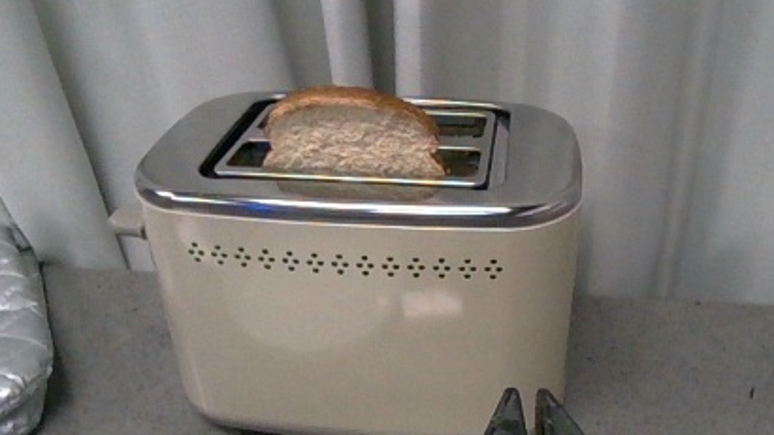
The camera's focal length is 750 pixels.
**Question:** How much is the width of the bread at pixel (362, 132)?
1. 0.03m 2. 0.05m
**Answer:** 2

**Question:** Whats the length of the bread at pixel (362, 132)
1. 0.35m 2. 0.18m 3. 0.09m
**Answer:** 3

